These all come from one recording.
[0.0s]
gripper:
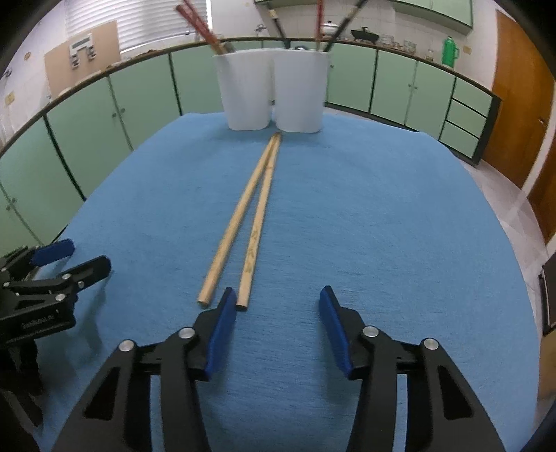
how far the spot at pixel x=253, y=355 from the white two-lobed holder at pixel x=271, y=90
294 millimetres

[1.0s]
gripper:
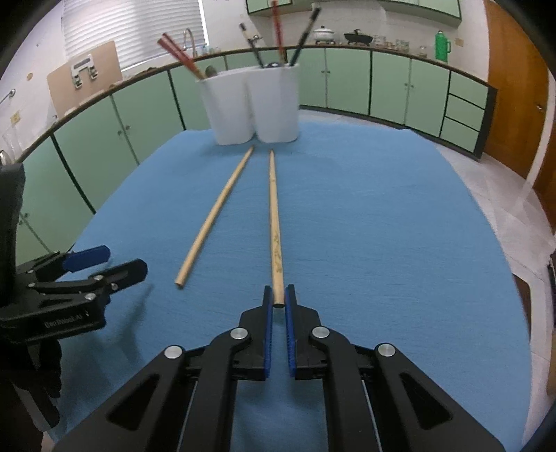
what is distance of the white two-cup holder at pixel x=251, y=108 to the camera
281 millimetres

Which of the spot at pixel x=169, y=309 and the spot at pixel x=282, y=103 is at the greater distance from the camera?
the spot at pixel x=282, y=103

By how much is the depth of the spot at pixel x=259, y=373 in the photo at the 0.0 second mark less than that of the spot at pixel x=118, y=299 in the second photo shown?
53 millimetres

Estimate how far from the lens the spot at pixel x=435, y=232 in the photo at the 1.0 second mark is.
165 millimetres

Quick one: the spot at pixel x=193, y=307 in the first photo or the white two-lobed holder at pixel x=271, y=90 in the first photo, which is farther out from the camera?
the white two-lobed holder at pixel x=271, y=90 in the first photo

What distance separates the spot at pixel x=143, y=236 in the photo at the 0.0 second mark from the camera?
162 millimetres

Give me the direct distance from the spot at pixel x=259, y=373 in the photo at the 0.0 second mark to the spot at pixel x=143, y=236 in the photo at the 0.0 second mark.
145 millimetres

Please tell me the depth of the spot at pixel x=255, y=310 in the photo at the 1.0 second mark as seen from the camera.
95 millimetres

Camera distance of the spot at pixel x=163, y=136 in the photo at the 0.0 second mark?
315 millimetres

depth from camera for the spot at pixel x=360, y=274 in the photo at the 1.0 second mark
148 millimetres

